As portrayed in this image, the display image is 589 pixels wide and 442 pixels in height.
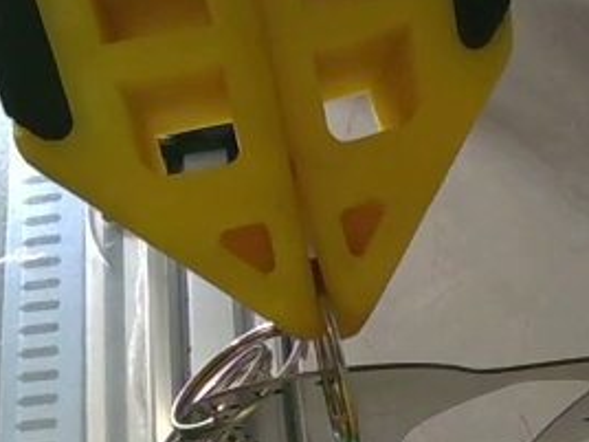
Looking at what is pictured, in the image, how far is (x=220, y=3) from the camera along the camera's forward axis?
0.083 meters

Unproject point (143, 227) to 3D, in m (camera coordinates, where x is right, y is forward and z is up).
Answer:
(-0.015, 0.090, -0.001)

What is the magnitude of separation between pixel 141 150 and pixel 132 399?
1.029 ft

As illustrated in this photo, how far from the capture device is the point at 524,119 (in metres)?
0.404

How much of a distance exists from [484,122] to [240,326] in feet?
0.489

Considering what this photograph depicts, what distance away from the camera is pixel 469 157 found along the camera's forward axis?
1.318ft

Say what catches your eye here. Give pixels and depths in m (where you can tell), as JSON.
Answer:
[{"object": "flat metal plate", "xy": [526, 403], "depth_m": 0.354}, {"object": "keyring", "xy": [343, 427]}]

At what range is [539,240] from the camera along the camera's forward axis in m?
0.381

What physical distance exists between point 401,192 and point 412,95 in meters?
0.010

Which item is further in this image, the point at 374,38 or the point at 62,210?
the point at 62,210

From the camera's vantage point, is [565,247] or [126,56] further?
[565,247]

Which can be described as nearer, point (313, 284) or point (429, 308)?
point (313, 284)

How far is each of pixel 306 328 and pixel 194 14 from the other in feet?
0.118

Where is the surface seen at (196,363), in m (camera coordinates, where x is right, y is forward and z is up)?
(-0.043, 0.385, -0.064)

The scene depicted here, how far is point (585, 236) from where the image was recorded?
1.242 feet

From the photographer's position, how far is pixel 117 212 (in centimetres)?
8.9

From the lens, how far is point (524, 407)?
0.354 m

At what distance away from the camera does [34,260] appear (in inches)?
16.43
